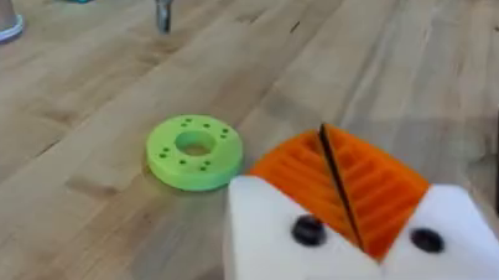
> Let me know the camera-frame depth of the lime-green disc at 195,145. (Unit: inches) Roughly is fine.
17 inches
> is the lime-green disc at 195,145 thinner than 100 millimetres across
yes
